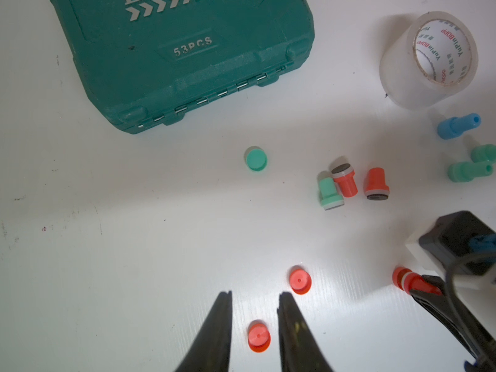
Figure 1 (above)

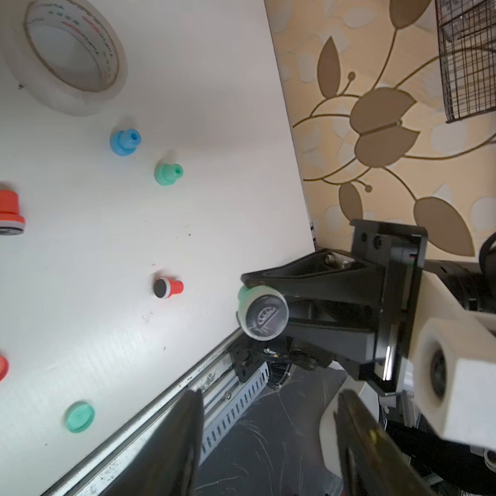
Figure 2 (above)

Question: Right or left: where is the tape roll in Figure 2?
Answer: left

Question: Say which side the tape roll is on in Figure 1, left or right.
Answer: right

